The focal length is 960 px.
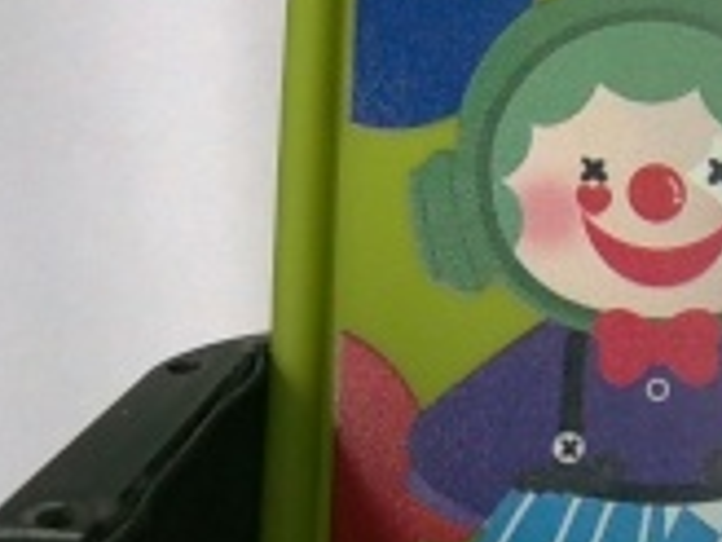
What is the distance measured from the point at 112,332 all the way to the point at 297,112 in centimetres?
9.2

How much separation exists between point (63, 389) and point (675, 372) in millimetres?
119

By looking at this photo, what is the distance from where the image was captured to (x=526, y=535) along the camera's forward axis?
0.08 m

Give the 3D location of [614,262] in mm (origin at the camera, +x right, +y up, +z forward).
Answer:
(22, 1, 82)

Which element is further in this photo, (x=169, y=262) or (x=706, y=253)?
(x=169, y=262)

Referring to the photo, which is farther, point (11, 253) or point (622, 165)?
point (11, 253)

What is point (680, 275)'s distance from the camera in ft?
0.27

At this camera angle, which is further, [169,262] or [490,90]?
[169,262]

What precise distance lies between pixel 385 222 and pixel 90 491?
35 millimetres

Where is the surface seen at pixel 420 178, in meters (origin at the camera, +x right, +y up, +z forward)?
(0.006, 0.008, 0.088)

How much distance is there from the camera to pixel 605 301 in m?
0.08

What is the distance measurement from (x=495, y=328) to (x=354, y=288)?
0.043 ft

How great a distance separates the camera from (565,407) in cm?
8.1

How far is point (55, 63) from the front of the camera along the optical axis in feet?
0.62

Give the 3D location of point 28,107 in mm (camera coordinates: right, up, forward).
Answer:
(-58, 29, 188)

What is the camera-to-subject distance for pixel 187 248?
0.17 m

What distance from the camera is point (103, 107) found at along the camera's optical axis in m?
0.18

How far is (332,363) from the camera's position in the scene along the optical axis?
0.09m

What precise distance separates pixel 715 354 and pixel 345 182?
3.7cm

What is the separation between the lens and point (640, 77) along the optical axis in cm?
8.5
